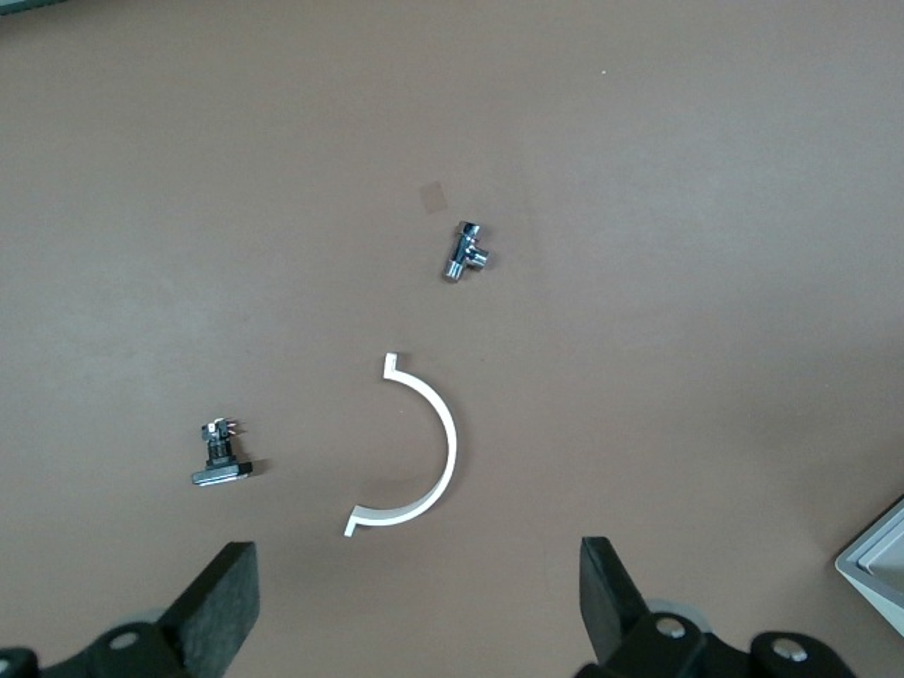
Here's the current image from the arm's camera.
Query: Along the tool's pointing axis, how far past the tip is the white curved strip at (362, 516), in centimetres?
Result: 39.4 cm
Query: what sideways move puts the gripper in line with the white curved strip at (362, 516), in centimetres?
Result: 8.9 cm to the left
